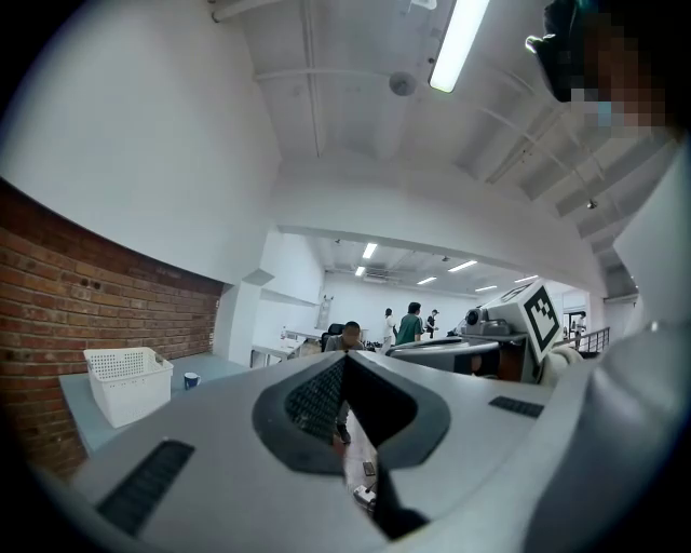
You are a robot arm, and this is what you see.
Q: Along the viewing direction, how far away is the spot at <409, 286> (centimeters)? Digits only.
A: 550.0
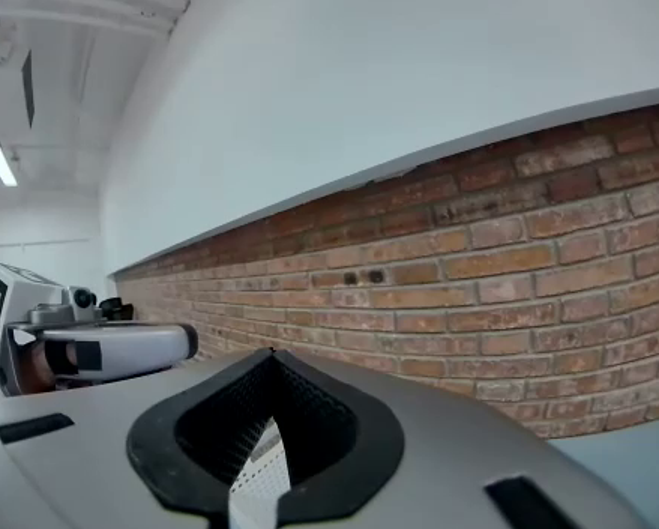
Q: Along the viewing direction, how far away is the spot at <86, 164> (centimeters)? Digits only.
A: 183.4
